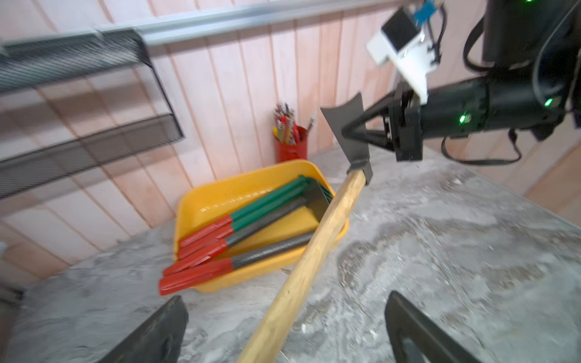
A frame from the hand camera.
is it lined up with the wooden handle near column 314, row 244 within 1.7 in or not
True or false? False.
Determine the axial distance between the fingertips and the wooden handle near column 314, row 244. 0.114 m.
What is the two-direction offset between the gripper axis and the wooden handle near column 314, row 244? Right 0.033 m, down 0.072 m.
